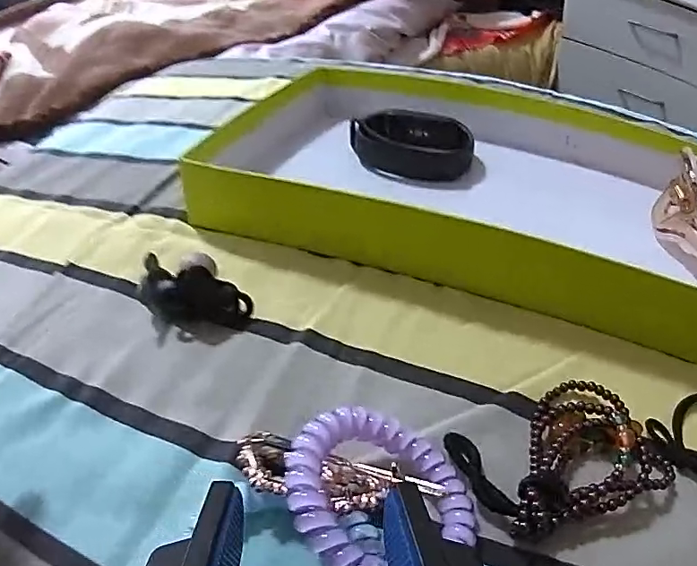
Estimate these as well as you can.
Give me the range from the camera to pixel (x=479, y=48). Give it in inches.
about 37.0 in

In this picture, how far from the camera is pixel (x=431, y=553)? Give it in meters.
about 0.087 m

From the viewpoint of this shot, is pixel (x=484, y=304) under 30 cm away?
yes

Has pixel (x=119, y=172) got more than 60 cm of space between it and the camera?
no

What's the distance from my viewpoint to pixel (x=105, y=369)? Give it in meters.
about 0.179 m

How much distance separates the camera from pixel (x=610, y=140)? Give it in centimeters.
about 28.5 cm

